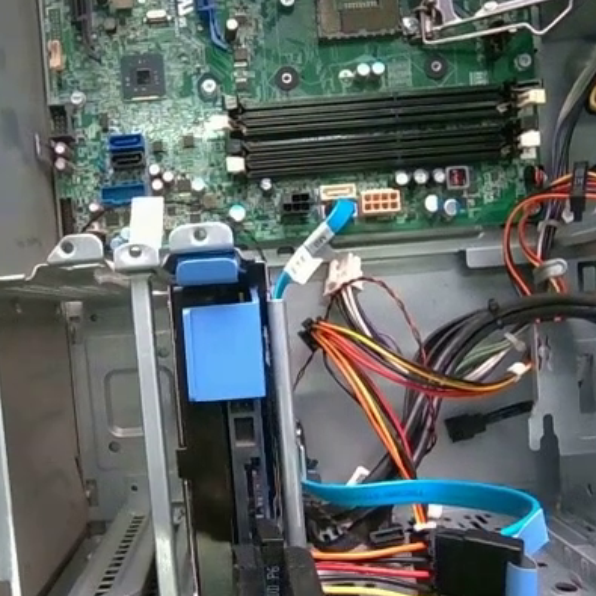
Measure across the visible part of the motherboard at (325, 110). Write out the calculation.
Real span ≈ 23.4 cm
Opposite edges: (50, 110), (533, 110)
Span in pixels = 533 - 50 = 483 px
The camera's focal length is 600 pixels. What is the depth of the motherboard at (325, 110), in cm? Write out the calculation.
Depth = focal length * real span / span in pixels = 600 * 23.4 / 483 = 29.1 cm
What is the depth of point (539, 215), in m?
0.295
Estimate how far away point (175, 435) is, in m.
0.169
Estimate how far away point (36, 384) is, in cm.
25.6
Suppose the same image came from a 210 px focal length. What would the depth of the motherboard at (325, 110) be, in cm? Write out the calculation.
Depth = focal length * real span / span in pixels = 210 * 23.4 / 483 = 10.2 cm
